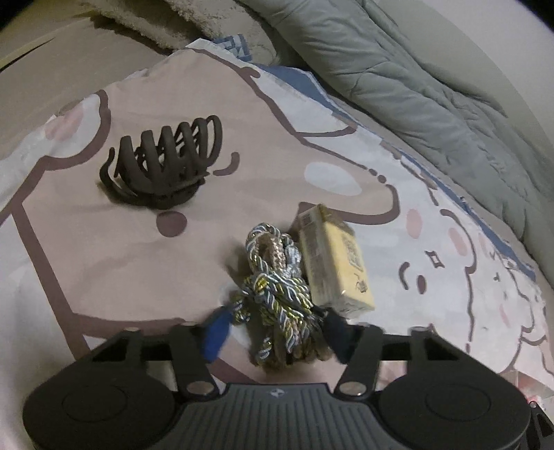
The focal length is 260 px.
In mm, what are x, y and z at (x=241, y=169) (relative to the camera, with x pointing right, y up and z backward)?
(-32, 76, -228)

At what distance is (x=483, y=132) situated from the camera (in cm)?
53.4

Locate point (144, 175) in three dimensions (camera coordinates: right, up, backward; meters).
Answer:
(-0.084, 0.049, -0.143)

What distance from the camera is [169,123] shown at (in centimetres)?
21.3

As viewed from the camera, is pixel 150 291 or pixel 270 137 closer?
pixel 150 291

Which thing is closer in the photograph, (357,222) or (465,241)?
(357,222)

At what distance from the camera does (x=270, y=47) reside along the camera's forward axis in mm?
378

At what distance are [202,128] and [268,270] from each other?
0.11 m

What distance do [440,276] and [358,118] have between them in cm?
33.4

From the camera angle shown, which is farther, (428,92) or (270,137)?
(428,92)

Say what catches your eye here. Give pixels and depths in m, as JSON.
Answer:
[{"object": "cartoon-printed bed sheet", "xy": [104, 259], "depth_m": 0.139}, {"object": "grey quilt", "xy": [416, 86], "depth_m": 0.425}, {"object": "yellow box", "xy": [334, 263], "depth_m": 0.158}]

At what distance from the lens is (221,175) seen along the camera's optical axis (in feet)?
0.71

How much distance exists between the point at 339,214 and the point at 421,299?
0.383ft

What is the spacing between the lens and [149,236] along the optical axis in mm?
162

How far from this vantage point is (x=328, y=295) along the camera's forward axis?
152 millimetres

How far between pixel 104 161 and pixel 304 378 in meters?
0.22

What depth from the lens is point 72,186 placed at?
0.15m

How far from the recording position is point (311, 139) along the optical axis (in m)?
0.29
